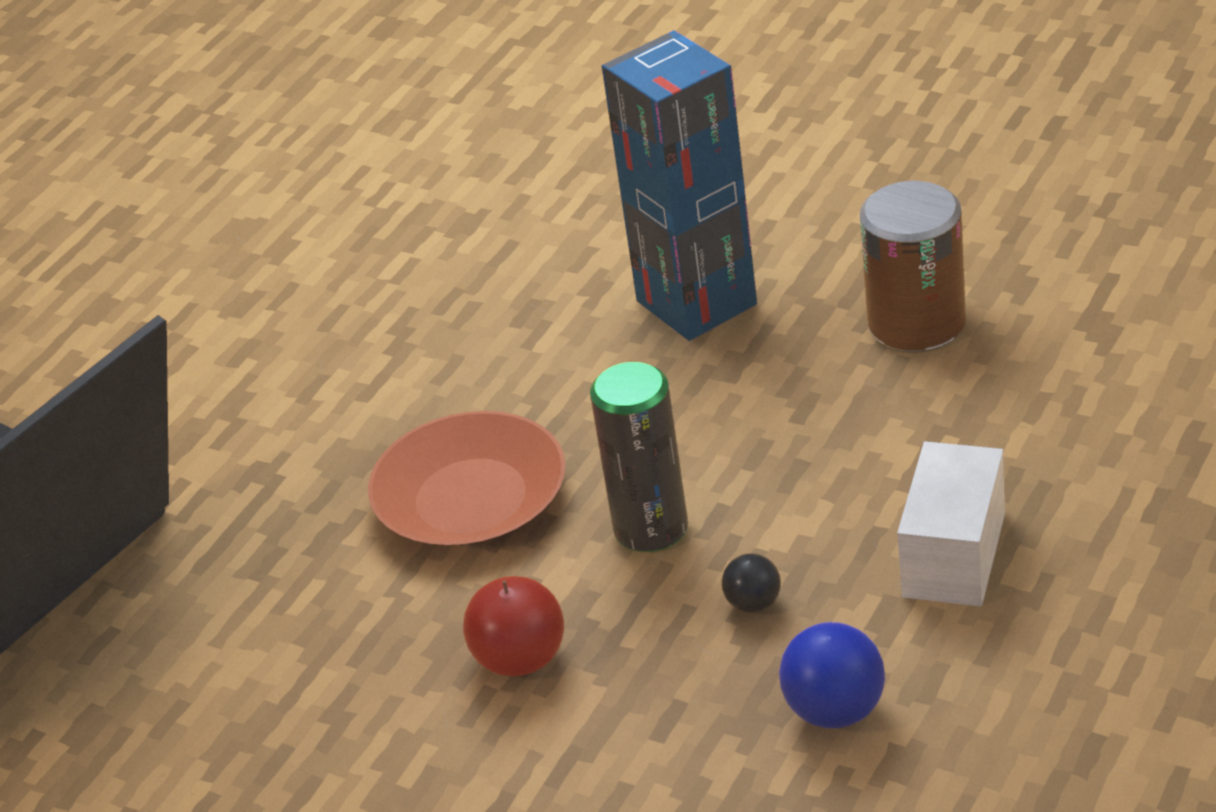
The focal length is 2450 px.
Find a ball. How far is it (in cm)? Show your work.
Pixel: (750, 583)
Edge pixels: (730, 603), (772, 562)
Apparent size = √((772 − 730)² + (603 − 562)²) = 59 px
Actual size ≈ 3.9 cm
Distance = focal length × actual size / apparent size = 2450 × 3.9 / 59 = 161.9 cm
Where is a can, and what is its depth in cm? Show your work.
Pixel: (639, 456)
Edge pixels: (601, 463), (677, 450)
Apparent size = √((677 − 601)² + (463 − 450)²) = 77 px
Actual size ≈ 5.2 cm
Distance = focal length × actual size / apparent size = 2450 × 5.2 / 77 = 165.5 cm
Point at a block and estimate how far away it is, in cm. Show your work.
Pixel: (952, 523)
Edge pixels: (942, 601), (960, 445)
Apparent size = √((960 − 942)² + (601 − 445)²) = 157 px
Actual size ≈ 10.8 cm
Distance = focal length × actual size / apparent size = 2450 × 10.8 / 157 = 168.5 cm
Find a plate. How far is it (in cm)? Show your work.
Pixel: (466, 477)
Edge pixels: (369, 494), (564, 461)
Apparent size = √((564 − 369)² + (494 − 461)²) = 198 px
Actual size ≈ 14.2 cm
Distance = focal length × actual size / apparent size = 2450 × 14.2 / 198 = 175.7 cm
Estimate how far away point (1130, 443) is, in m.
1.73
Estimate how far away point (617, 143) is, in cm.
182.4
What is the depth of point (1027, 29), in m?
2.16
